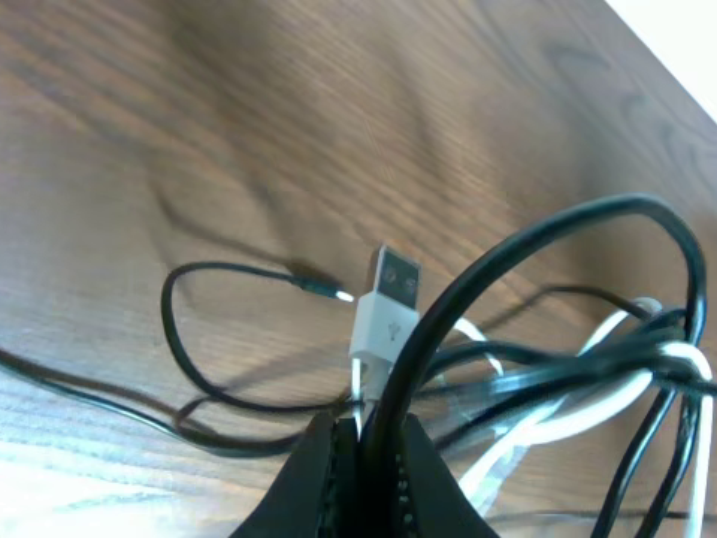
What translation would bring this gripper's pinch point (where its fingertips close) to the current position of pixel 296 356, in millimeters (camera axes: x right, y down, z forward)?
(-42, 24, 228)

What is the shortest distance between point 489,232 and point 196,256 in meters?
0.25

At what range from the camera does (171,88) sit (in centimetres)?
27.9

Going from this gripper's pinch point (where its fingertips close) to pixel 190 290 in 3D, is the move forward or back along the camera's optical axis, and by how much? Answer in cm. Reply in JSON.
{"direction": "forward", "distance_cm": 19.0}

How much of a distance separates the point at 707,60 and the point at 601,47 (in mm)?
158

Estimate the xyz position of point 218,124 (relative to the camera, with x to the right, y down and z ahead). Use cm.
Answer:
(-8.4, -8.7, 29.4)

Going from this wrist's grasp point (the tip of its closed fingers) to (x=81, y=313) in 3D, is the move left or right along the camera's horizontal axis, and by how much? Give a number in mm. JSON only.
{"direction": "left", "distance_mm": 146}

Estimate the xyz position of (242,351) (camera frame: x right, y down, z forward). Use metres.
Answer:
(-0.072, 0.052, 0.303)

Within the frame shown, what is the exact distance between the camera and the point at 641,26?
0.53 metres

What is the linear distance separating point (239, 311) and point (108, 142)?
119 mm

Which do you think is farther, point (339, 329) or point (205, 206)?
point (339, 329)

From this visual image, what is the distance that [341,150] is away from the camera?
1.115 ft

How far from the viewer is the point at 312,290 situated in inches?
12.90

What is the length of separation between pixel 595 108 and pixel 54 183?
1.619ft

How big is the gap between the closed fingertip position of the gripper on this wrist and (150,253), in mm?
218

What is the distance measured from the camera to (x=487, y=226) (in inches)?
16.46

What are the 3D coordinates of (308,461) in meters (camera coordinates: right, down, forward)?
(-0.008, 0.029, 0.073)

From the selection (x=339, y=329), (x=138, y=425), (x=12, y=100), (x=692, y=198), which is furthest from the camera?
(x=692, y=198)

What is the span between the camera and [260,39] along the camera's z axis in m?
0.31

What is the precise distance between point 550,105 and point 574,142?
4.9cm

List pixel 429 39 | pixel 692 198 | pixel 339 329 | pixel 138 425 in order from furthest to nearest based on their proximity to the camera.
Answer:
pixel 692 198 > pixel 429 39 > pixel 339 329 > pixel 138 425

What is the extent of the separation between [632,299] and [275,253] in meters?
0.44

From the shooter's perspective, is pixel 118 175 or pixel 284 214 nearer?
pixel 118 175

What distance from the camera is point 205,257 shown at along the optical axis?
0.29 meters

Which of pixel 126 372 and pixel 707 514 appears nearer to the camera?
pixel 126 372

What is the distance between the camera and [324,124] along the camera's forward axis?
332 mm

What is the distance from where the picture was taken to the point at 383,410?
8.5 cm
